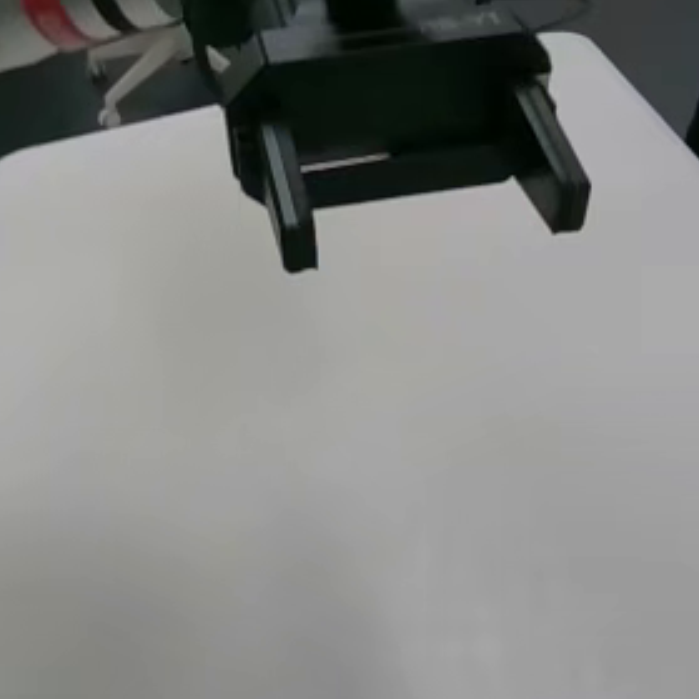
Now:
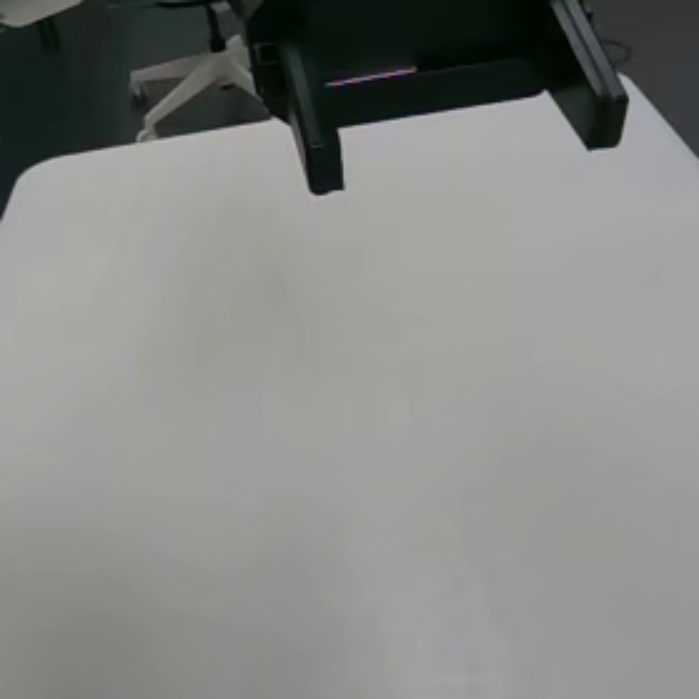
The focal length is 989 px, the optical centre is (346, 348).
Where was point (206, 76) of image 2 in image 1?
[165, 51]
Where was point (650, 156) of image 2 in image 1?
[614, 118]
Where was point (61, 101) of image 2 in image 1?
[19, 84]
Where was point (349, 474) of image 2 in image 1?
[338, 457]
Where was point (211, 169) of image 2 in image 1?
[179, 154]
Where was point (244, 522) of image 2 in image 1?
[238, 510]
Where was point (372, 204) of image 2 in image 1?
hidden
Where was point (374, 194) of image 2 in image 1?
hidden
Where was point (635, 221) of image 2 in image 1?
[603, 186]
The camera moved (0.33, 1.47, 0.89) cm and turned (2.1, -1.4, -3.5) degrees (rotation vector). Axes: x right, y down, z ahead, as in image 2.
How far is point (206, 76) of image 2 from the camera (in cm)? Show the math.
Match in image 1: (165, 51)
Lens distortion: small
Without the rotation = (165, 51) rotated by (-2.1, 1.4, 3.5) degrees = (209, 82)
Shift in y = 82 - 76 = 6 px, too small to triangulate
Depth ~ 301.2 cm
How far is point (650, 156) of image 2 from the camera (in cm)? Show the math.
Match in image 1: (614, 118)
Lens distortion: small
Without the rotation = (614, 118) rotated by (-2.1, 1.4, 3.5) degrees = (650, 172)
Shift in y = 172 - 156 = 16 px
Pixels from centre = 172 - 348 = -176 px
Depth = (focal length * move down - pixels from centre * move ahead) / shift = (989 * 1.47 - (-176) * 0.89) / 16 = (1453.83 - (-156.64)) / 16 = 1610.47 / 16 = 100.7 cm
